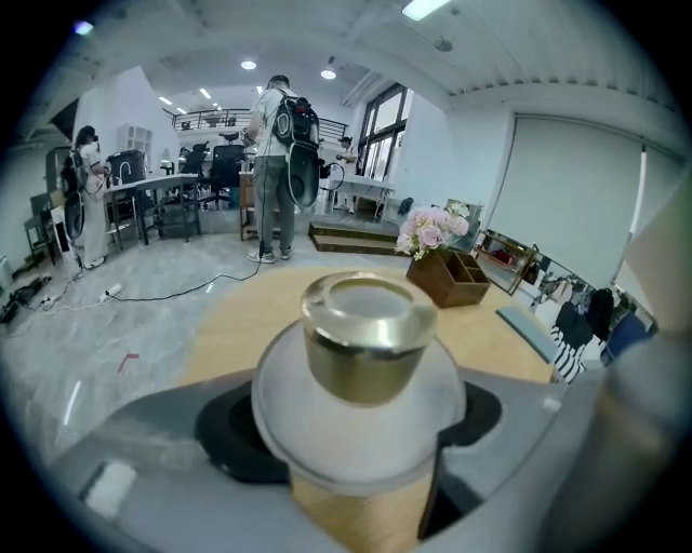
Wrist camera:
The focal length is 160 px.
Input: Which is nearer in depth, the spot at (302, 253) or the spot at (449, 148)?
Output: the spot at (302, 253)
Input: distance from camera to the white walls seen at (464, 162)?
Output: 1.73 m
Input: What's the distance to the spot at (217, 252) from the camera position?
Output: 1.32 m
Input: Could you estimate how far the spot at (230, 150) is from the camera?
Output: 1.79 m
